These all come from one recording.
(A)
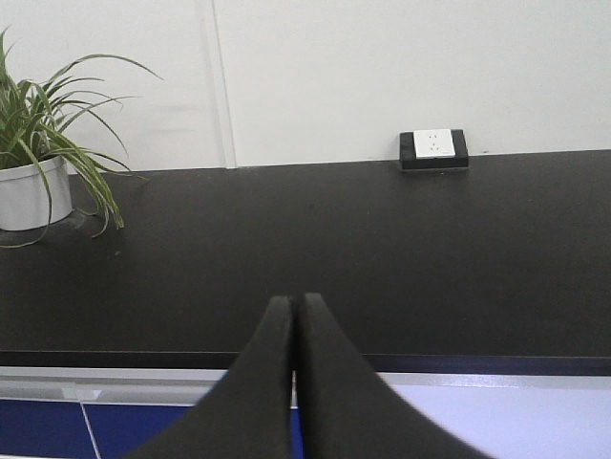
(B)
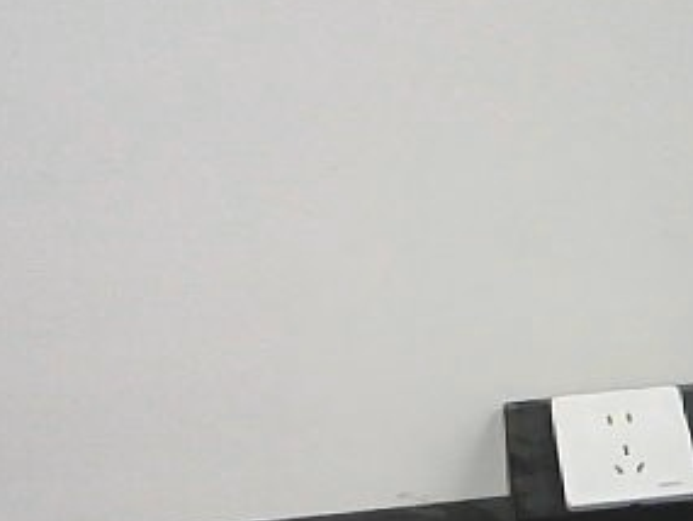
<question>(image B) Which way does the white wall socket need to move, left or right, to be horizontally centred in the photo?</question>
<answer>left</answer>
